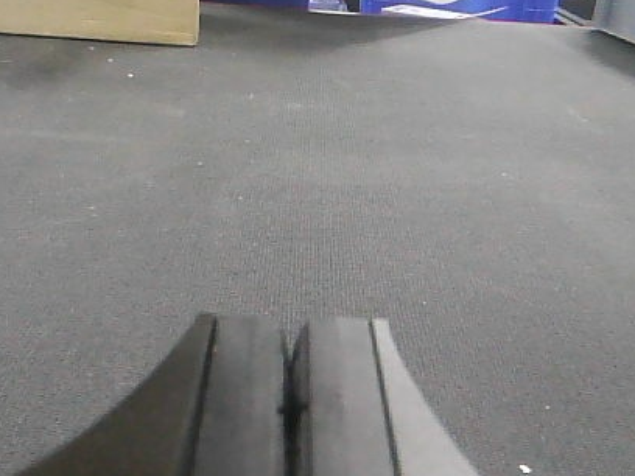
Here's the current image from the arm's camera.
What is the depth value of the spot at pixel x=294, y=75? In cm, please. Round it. 86
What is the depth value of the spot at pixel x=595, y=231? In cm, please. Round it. 53
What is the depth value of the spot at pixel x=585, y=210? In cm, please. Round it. 56
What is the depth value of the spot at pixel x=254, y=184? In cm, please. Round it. 55
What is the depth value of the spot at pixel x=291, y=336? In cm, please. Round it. 37
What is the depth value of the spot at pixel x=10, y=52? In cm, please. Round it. 85
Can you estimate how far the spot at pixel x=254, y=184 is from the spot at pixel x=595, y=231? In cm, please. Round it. 24
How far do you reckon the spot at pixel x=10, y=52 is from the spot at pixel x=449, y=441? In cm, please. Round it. 87
